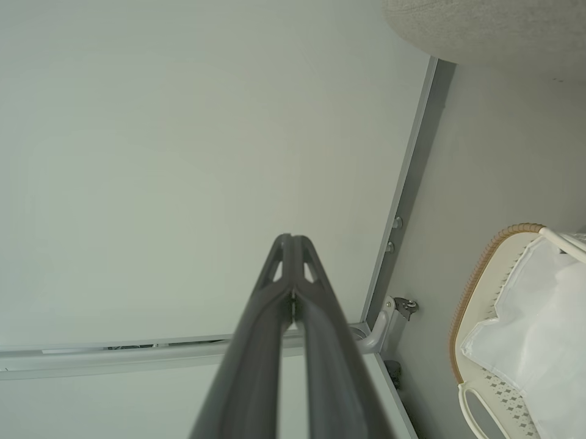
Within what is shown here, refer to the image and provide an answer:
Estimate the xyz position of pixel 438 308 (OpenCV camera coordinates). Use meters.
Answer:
(0.385, 0.235, 0.780)

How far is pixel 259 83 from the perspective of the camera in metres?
0.672

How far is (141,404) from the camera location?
0.753 metres

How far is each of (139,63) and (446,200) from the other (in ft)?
2.489

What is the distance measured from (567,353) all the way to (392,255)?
2.006 feet

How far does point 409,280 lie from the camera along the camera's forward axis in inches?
36.06

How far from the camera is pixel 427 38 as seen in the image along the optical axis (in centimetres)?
35.7

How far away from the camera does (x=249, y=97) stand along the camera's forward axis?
68.1 centimetres

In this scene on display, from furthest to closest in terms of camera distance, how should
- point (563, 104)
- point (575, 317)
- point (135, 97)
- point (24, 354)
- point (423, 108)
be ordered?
point (24, 354) → point (423, 108) → point (135, 97) → point (563, 104) → point (575, 317)

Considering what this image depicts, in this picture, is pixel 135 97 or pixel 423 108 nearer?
pixel 135 97

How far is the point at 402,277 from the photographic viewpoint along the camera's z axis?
959 millimetres

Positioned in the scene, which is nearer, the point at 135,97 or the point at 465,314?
the point at 465,314

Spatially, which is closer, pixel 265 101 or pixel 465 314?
pixel 465 314

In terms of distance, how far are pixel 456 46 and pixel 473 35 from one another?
0.173 feet

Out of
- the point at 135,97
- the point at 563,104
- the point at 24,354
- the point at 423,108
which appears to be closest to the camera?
the point at 563,104

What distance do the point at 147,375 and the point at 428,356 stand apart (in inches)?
31.89

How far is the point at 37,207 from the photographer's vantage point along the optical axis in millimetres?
687

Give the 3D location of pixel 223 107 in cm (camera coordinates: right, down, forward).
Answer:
(-15.5, -24.9, 68.3)

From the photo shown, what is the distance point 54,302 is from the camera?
2.721 ft

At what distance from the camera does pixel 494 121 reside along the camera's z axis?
24.44 inches

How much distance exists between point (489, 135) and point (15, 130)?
98.5 cm

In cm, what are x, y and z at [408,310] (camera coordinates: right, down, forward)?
(34.1, 26.8, 86.9)

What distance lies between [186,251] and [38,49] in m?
0.530
